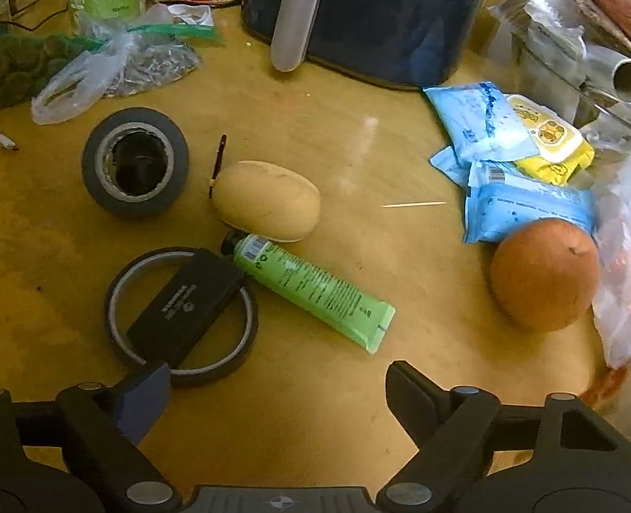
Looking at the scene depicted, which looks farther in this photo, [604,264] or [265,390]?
[604,264]

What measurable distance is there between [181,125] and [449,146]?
239mm

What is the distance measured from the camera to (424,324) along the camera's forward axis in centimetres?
27.9

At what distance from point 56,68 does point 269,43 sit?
240 mm

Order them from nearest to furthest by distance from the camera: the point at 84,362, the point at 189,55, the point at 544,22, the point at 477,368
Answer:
the point at 84,362
the point at 477,368
the point at 544,22
the point at 189,55

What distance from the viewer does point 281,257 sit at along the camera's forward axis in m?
0.260

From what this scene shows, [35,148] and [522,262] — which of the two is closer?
[522,262]

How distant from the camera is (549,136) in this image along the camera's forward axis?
37.9 cm

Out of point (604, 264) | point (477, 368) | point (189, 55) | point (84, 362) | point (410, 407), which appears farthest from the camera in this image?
point (189, 55)

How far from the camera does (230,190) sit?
10.53 inches

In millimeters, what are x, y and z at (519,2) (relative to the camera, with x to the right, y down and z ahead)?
(209, -252, 356)

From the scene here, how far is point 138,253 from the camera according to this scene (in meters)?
0.269

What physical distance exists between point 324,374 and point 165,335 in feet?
0.296

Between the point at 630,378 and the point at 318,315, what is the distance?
0.171 metres

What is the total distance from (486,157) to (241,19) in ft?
1.156

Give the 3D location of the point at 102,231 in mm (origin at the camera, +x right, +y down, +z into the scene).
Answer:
(-142, -17, 274)

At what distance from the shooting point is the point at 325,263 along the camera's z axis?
0.962 ft

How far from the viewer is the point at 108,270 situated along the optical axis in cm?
25.6

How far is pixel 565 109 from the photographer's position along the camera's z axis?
15.30 inches

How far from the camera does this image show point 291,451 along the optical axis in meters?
0.215

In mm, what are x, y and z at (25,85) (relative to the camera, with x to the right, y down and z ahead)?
(-267, -163, 327)

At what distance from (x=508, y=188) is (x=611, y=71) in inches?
5.21

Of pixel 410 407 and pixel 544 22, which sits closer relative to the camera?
pixel 410 407
